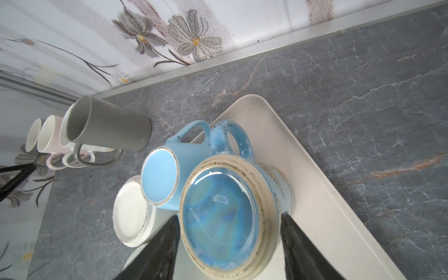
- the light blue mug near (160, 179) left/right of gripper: Left
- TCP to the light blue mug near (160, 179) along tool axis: 66 millimeters
